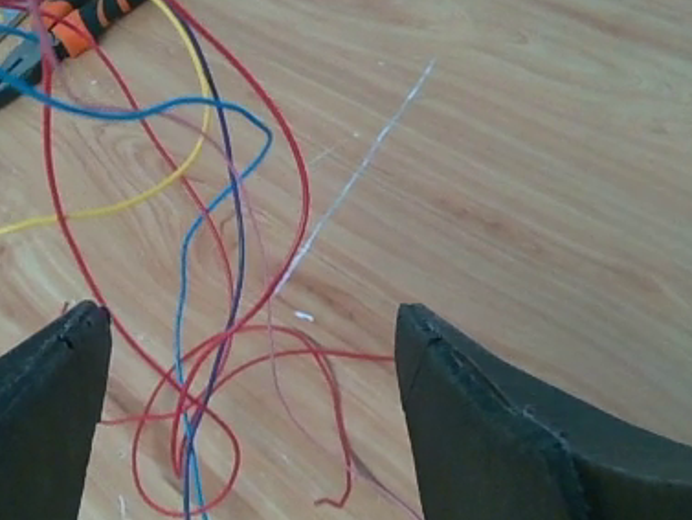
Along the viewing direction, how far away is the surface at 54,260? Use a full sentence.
The photo places the surface at 54,260 at a depth of 372 millimeters.
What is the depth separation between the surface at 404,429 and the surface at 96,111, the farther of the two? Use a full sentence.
The range offset of the surface at 96,111 beyond the surface at 404,429 is 118 millimeters.
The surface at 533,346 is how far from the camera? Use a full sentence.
Measured from the camera, the surface at 533,346 is 319 millimeters away.
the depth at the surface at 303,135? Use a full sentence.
Relative to the camera, the surface at 303,135 sits at a depth of 394 millimeters.
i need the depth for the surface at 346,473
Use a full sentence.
Seen from the camera, the surface at 346,473 lies at a depth of 300 millimeters.
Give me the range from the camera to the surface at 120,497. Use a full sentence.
From the viewpoint of this photo, the surface at 120,497 is 304 millimeters away.
